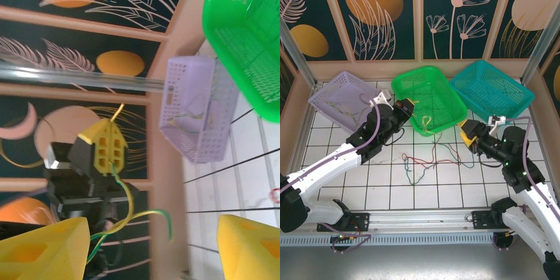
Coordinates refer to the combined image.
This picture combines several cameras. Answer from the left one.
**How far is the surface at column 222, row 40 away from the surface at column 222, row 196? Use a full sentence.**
The segment joining the surface at column 222, row 40 and the surface at column 222, row 196 has a length of 0.362 metres.

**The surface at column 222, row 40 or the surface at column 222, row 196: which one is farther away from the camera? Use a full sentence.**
Given the surface at column 222, row 40 and the surface at column 222, row 196, the farther one from the lens is the surface at column 222, row 196.

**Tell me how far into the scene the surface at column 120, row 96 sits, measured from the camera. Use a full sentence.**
The surface at column 120, row 96 sits 0.955 metres from the camera.

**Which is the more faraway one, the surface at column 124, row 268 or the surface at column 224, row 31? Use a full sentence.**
Checking the surface at column 124, row 268 against the surface at column 224, row 31, the farther from the camera turns out to be the surface at column 124, row 268.

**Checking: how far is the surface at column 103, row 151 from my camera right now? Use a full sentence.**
The range from the camera to the surface at column 103, row 151 is 0.264 metres.

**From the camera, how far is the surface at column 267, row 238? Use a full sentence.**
The surface at column 267, row 238 is at a depth of 0.068 metres.

